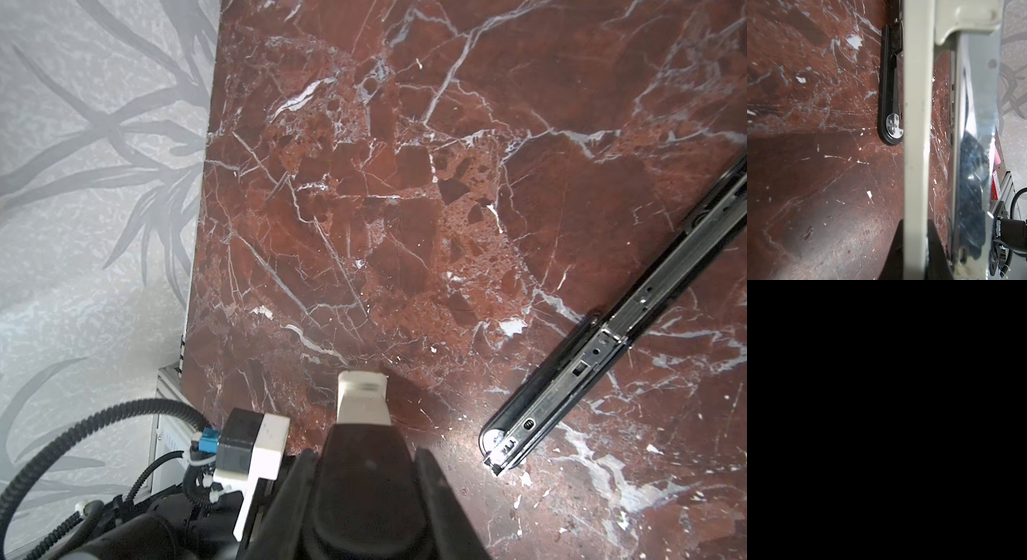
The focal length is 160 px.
Operator: Next: the surface at (810,55) or the shiny round plate at (894,126), which is closer to the camera? Return JSON.
Robot: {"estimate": "surface at (810,55)"}
Operator: Checking: how far is the surface at (780,18) from my camera right now? (Unit: meters) Return JSON.
Robot: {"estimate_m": 0.147}
Operator: I need the actual distance from the shiny round plate at (894,126) to the surface at (763,228), not the on-screen one. (Unit: meters) Return JSON.
Robot: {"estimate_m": 0.134}
Operator: I'd like to know the distance between the surface at (1014,173) and the surface at (780,18). (Unit: meters) Return JSON.
Robot: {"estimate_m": 0.769}
Operator: what is distance of the surface at (1014,173) to the camera
(Unit: meters) Return JSON.
Robot: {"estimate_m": 0.560}
Operator: Between the surface at (841,13) and the surface at (801,204), what's closest to the camera? Return JSON.
Robot: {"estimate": "surface at (801,204)"}
Operator: How much distance lies between the surface at (810,55) and the surface at (801,204), point to point? (Unit: meters) Return JSON.
Robot: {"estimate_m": 0.117}
Operator: How far is the surface at (763,228) from me, looking through this camera? (Unit: meters) Return JSON.
Robot: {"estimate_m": 0.119}
